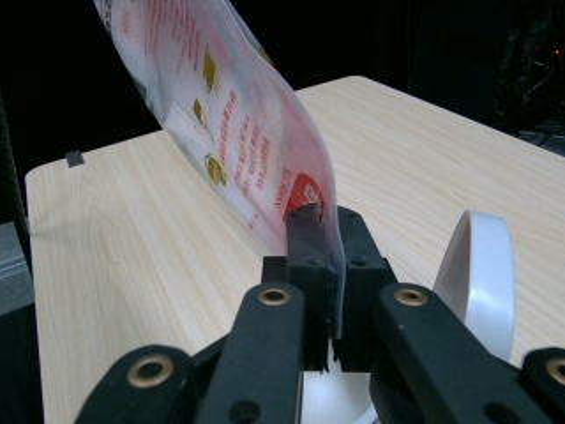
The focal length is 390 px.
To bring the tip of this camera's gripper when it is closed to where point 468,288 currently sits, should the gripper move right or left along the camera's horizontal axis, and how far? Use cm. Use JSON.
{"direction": "right", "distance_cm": 4.2}

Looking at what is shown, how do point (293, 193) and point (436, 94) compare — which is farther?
point (436, 94)

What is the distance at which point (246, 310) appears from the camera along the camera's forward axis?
0.222 ft

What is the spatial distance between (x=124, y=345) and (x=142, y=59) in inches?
9.10

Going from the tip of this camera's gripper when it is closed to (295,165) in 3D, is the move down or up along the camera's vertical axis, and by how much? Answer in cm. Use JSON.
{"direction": "up", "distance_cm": 2.0}

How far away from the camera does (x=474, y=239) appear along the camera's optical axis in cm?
11.8

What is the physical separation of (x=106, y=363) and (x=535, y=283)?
1.169 feet

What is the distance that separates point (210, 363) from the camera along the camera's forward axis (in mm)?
66

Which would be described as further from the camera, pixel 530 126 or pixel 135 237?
pixel 530 126

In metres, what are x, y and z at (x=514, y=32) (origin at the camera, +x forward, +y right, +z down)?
(1.397, 0.859, -0.663)

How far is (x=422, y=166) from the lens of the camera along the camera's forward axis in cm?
47.8

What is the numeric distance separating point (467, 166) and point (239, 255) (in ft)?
0.995

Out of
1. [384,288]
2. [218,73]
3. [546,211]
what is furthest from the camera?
[546,211]

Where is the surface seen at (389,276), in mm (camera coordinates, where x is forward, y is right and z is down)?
(84, 23, 14)

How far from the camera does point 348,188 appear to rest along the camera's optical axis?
454 mm

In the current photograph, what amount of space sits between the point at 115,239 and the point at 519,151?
505 mm

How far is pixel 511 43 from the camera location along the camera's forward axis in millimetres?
1392

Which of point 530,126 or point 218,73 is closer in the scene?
point 218,73

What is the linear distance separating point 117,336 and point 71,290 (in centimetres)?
8.0

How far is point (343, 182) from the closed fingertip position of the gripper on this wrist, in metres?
0.360

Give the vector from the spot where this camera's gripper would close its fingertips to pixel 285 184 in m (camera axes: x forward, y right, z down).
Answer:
(0.025, -0.009, -0.016)

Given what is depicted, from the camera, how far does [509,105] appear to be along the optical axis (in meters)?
1.627

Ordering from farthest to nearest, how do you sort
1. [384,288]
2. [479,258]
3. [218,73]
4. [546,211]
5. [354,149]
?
[354,149]
[546,211]
[218,73]
[479,258]
[384,288]

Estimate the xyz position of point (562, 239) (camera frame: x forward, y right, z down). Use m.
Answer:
(0.362, 0.269, 0.026)

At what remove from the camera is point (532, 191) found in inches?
16.62

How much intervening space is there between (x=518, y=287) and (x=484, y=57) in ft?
4.404

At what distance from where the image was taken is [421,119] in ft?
1.905
